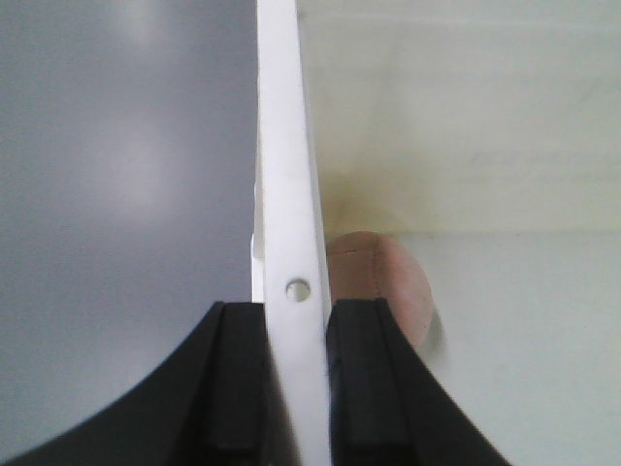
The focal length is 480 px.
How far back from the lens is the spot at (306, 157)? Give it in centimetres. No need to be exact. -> 13 centimetres
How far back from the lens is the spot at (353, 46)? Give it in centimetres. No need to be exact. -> 22 centimetres
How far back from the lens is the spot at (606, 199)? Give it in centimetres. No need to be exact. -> 39 centimetres
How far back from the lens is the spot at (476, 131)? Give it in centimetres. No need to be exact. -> 28 centimetres
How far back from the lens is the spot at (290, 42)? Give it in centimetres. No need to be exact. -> 15 centimetres
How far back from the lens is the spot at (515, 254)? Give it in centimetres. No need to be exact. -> 45 centimetres
